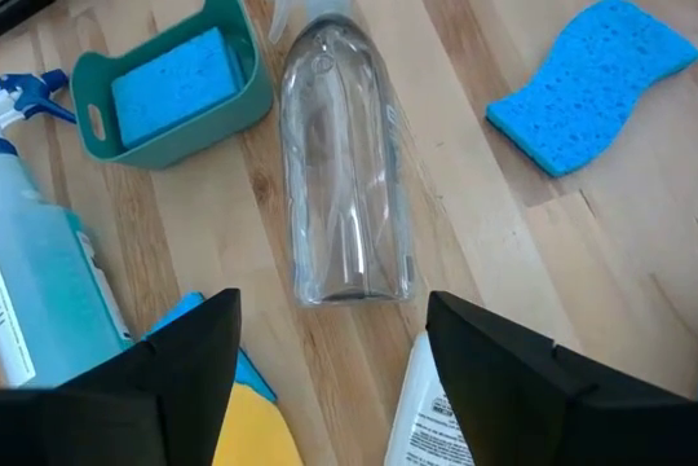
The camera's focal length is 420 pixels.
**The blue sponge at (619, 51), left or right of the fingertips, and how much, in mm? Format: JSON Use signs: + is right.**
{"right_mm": 192}

